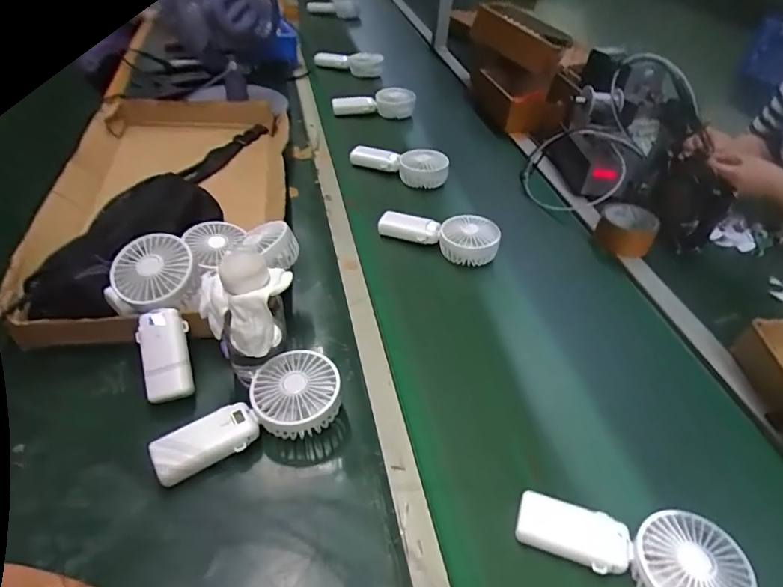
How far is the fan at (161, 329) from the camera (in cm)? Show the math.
Edge pixels: (152, 233), (153, 403)
Physical size ≈ 18.8 cm
Size in the image = √((153 − 152)² + (403 − 233)²) = 170 px
Focal length ≈ 510 px
Depth = focal length × physical size / size in the image = 510 × 18.8 / 170 = 56.4 cm
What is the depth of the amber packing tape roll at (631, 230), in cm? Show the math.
Edge pixels: (598, 220), (653, 242)
Physical size ≈ 9.5 cm
Size in the image = √((653 − 598)² + (242 − 220)²) = 59 px
Depth = focal length × physical size / size in the image = 510 × 9.5 / 59 = 82.1 cm
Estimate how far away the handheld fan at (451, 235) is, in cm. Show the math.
Edge pixels: (378, 233), (500, 240)
Physical size ≈ 19.0 cm
Size in the image = √((500 − 378)² + (240 − 233)²) = 122 px
Depth = focal length × physical size / size in the image = 510 × 19.0 / 122 = 79.4 cm
